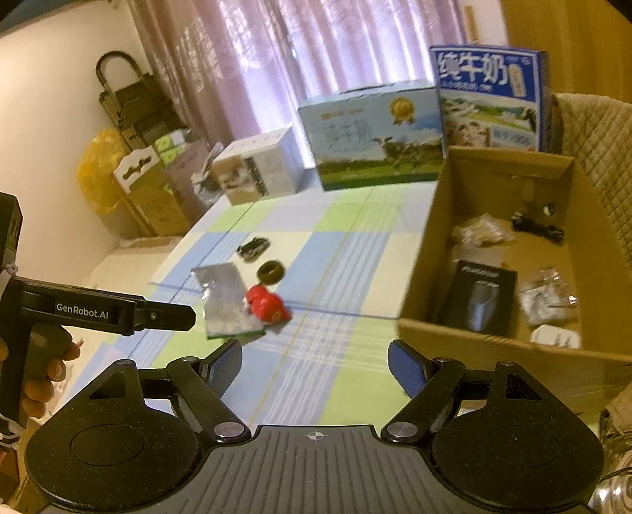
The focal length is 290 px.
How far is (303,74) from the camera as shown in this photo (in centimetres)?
127.6

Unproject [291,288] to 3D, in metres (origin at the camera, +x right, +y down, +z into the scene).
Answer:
(-0.037, 0.022, 0.455)

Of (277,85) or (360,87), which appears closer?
(360,87)

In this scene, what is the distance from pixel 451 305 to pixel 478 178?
236 millimetres

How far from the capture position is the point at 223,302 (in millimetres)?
410

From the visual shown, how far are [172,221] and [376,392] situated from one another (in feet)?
4.27

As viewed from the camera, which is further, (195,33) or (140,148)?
(140,148)

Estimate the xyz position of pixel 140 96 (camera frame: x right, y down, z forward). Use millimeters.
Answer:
(-1170, -1184, 1457)

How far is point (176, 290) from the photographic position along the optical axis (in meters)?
0.54

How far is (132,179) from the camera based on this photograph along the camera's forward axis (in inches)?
51.54

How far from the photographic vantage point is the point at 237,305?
41.8 cm

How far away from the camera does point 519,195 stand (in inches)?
14.73

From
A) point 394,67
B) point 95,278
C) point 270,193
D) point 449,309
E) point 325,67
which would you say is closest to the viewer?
point 449,309

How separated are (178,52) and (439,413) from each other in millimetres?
2089

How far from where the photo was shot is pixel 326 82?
1.28 meters

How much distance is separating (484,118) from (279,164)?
0.44 metres

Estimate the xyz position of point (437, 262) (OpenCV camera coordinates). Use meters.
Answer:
(0.148, -0.014, 0.337)

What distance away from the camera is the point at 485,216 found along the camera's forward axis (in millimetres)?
418

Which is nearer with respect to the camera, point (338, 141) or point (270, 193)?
point (338, 141)

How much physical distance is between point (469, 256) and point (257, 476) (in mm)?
394

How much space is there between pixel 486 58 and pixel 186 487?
23.46 inches

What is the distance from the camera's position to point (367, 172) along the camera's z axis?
58.8cm

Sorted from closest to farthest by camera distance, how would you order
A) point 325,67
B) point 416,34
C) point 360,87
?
1. point 360,87
2. point 416,34
3. point 325,67
